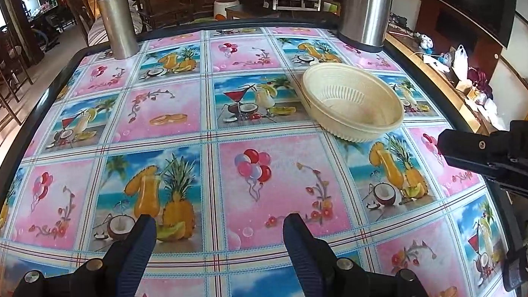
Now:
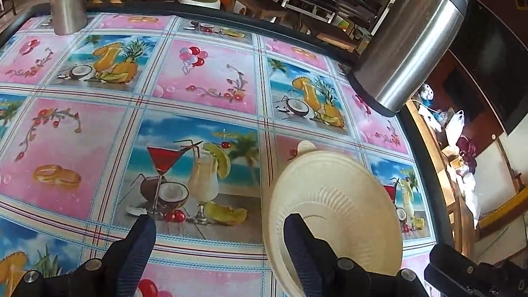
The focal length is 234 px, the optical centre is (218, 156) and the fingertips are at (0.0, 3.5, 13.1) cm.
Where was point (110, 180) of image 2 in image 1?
[207, 110]
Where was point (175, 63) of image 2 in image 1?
[219, 54]
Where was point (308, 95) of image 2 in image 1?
[310, 51]
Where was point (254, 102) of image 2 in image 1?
[277, 61]
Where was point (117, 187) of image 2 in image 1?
[213, 112]
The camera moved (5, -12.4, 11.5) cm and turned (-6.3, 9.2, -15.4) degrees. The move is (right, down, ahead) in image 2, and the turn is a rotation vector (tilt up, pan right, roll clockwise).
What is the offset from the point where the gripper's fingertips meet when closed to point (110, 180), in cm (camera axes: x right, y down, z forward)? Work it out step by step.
In image 1: (207, 110)
Lens distortion: small
Corrected for the turn = (207, 110) rotated by (6.3, -9.2, 15.4) degrees = (185, 75)
Shift in y = 75 − 180 = -105 px
Pixels from centre = 75 − 156 = -81 px
Depth = (focal length × move down − pixels from centre × move ahead) / shift = (234 × (-12.4) − (-81) × 11.5) / (-105) = (-2901.6 − (-931.5)) / (-105) = -1970.1 / (-105) = 18.8 cm
Right of the camera ≈ -9.4 cm
Down from the camera ≈ 2.1 cm
Offset = (right, down, depth) − fingertips = (-9.4, 2.1, 18.8) − (0.0, 3.5, 13.1) = (-9.4, -1.4, 5.7) cm
Would the fingertips close on that exact spot? no
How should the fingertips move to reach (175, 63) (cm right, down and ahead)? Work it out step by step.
In image 1: (219, 54)
Lens distortion: too large to triangulate
Depth ≈ 28.5 cm
Right of the camera ≈ -5.6 cm
Down from the camera ≈ -12.1 cm
Offset = (right, down, depth) − fingertips = (-5.6, -12.1, 28.5) − (0.0, 3.5, 13.1) = (-5.6, -15.6, 15.4) cm
Would the fingertips close on that exact spot? no
